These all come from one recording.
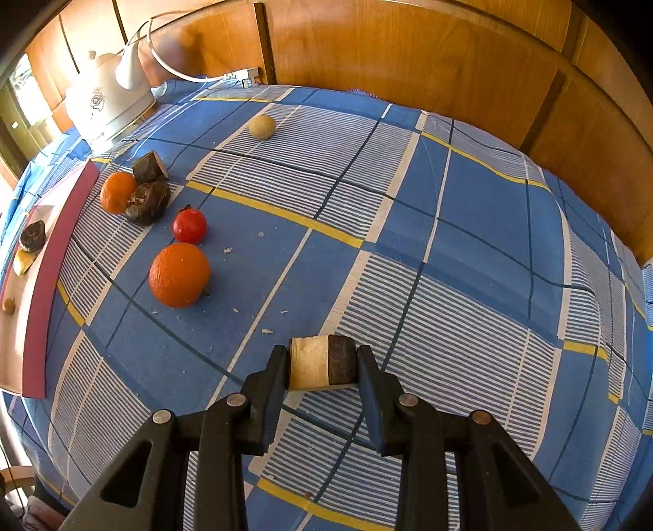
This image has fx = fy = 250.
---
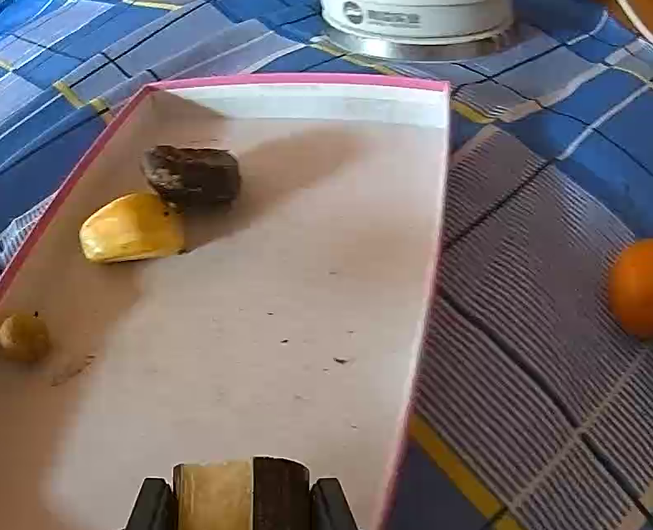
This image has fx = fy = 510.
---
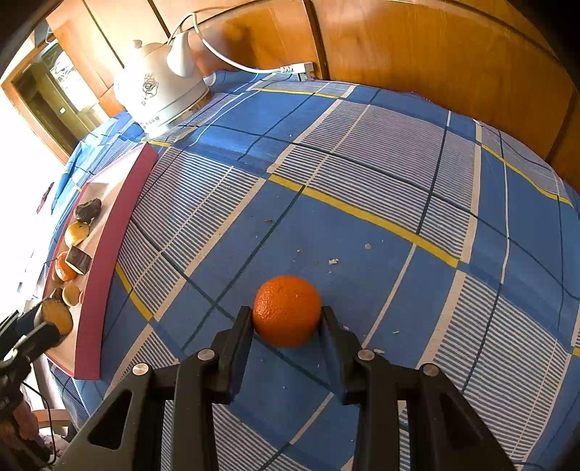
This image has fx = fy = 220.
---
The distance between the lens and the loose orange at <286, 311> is 10 centimeters.
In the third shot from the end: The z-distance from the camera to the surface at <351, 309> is 14 centimeters.
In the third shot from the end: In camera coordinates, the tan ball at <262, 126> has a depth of 20 centimeters.
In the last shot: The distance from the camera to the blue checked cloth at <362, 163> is 17 centimeters.
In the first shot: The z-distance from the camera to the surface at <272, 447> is 11 centimeters.
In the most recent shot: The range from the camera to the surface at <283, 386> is 11 centimeters.
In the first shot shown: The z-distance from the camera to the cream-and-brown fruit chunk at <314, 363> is 11 centimeters.
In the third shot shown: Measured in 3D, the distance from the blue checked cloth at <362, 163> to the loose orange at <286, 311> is 14 centimeters.
